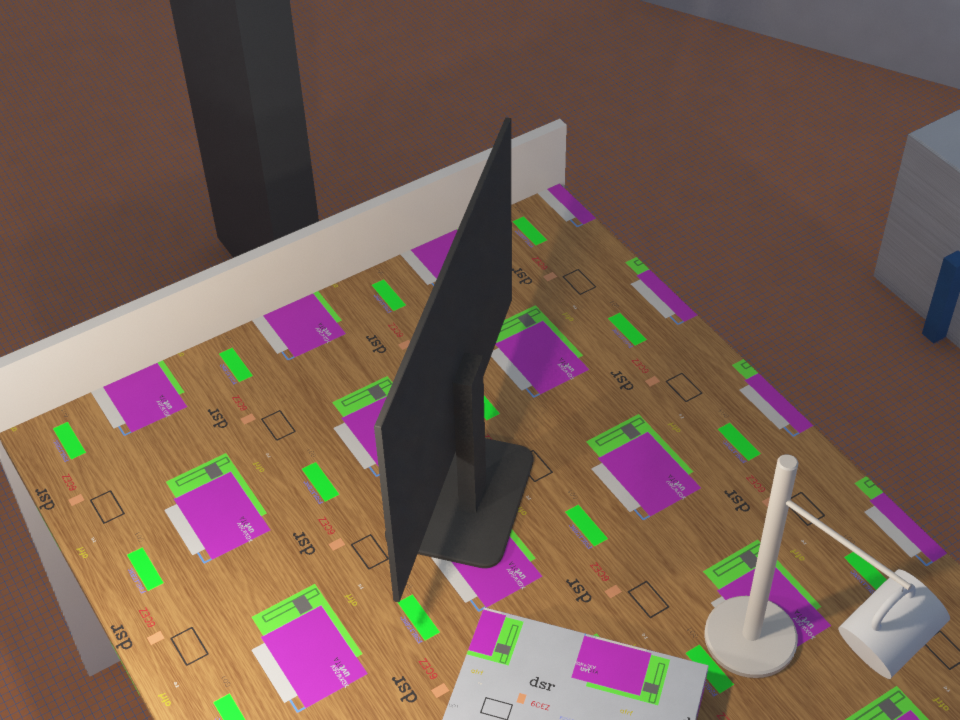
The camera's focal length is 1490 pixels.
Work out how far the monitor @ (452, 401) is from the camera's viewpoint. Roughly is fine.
It's roughly 193 centimeters from the lens.
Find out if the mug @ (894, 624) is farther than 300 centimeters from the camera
Nope
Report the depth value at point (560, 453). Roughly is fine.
I'd say 218 centimeters.
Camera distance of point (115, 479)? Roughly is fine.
Approximately 216 centimeters.
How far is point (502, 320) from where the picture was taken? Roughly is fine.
About 216 centimeters from the camera.
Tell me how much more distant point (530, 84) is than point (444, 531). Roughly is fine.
Roughly 183 centimeters farther from the camera.
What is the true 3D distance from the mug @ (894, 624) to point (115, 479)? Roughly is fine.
They're about 112 centimeters apart.
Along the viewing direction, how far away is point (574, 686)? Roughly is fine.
186 centimeters.
